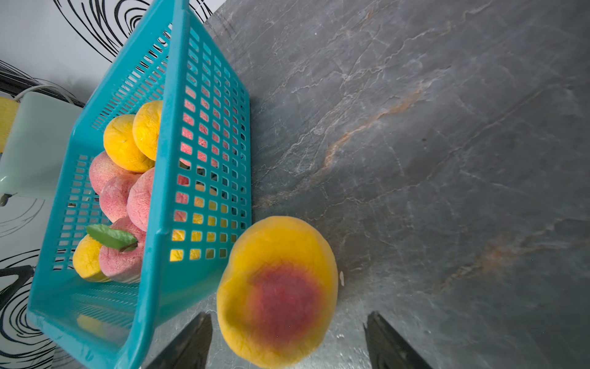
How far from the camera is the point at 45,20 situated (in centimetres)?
43.6

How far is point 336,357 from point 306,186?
0.116 m

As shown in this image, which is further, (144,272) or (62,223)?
(62,223)

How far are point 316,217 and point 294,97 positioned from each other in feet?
0.379

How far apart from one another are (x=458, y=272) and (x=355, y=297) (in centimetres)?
6.1

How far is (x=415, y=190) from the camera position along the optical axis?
132 mm

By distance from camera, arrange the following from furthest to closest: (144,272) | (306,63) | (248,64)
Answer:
(248,64), (306,63), (144,272)

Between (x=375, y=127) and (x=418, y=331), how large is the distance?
124 mm

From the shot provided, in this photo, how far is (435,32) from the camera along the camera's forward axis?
0.143m

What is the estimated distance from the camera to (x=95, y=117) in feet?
1.024

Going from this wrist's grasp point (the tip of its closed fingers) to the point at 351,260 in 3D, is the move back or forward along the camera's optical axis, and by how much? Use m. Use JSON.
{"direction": "forward", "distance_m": 0.051}

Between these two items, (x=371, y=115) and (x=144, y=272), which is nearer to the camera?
(x=144, y=272)

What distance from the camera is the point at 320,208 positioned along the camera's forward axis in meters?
0.168

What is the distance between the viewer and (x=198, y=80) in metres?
0.158

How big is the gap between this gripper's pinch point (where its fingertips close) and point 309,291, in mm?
12

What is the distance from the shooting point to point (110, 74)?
0.252m

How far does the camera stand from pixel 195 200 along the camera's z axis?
13.9cm

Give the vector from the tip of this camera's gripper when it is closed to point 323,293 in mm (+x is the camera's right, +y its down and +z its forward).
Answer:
(17, 1, 10)

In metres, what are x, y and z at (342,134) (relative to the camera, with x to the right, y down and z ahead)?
(0.044, -0.038, 0.170)

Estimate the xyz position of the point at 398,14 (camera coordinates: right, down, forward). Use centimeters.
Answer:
(8.6, -12.4, 16.2)

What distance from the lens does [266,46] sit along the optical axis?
0.252 m

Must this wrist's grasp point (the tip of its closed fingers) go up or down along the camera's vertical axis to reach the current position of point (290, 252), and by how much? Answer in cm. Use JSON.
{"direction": "up", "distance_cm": 1.7}

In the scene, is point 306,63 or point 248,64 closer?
point 306,63

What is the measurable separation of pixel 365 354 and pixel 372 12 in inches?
9.53

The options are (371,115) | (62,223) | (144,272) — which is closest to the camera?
(144,272)

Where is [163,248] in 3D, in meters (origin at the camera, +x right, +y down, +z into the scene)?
(-0.062, 0.029, 0.101)

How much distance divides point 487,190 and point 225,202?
169 mm
